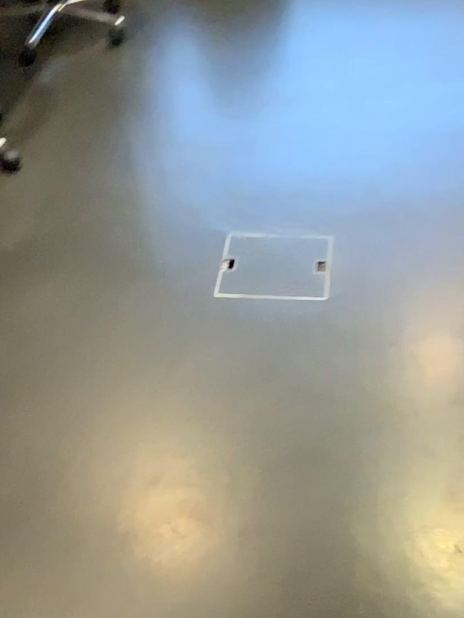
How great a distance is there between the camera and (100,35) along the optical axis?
12.0 ft

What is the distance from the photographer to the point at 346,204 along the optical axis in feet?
8.37

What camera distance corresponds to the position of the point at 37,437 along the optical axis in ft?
6.16

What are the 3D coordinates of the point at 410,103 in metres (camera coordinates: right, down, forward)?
(0.59, -0.69, 3.04)

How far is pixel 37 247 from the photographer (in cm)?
245

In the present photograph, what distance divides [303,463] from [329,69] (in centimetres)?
192

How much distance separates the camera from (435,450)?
1.78m

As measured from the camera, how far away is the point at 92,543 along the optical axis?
1.65 meters

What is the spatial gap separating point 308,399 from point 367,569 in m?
0.45

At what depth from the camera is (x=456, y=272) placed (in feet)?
7.44

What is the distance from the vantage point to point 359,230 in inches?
96.3

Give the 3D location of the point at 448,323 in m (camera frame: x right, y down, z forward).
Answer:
(0.51, 0.03, 2.10)

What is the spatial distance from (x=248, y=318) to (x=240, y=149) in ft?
2.80

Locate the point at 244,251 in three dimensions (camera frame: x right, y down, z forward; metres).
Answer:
(0.03, -0.15, 2.39)

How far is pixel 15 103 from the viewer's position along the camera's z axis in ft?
10.5
